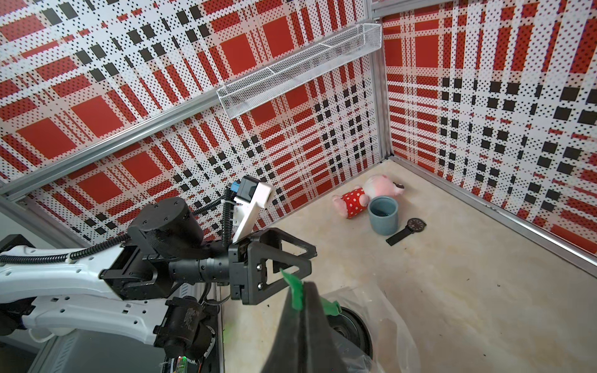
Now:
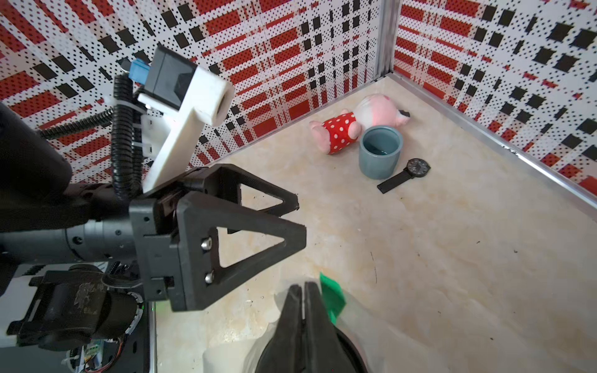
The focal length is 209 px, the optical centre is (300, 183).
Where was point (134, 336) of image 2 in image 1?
[209, 360]
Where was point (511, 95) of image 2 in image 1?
[478, 168]
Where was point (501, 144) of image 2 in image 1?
[483, 204]
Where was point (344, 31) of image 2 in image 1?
[352, 134]
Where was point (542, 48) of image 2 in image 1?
[482, 140]
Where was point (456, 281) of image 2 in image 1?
[452, 310]
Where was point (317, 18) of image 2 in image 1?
[332, 130]
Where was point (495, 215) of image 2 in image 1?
[479, 258]
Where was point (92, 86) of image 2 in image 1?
[198, 183]
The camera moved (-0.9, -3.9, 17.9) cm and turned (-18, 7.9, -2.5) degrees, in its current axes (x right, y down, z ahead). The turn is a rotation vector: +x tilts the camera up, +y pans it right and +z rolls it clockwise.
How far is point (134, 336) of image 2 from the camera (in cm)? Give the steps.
In image 1: (209, 360)
Lens distortion: small, but non-square pixels can throw off triangulation
Depth ~ 34.9 cm
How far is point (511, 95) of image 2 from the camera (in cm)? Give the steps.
In image 1: (478, 168)
Lens distortion: small
Without the rotation = (478, 168) rotated by (18, -7.9, 2.5) degrees = (444, 111)
Shift in x = 444 - 511 = -67 px
Pixels from centre = 444 - 300 = 144 px
Depth = (focal length * move right - pixels from centre * move ahead) / shift = (209 * (-0.9) - 144 * 17.9) / (-67) = (-188.1 - 2577.6) / (-67) = -2765.7 / (-67) = 41.3 cm
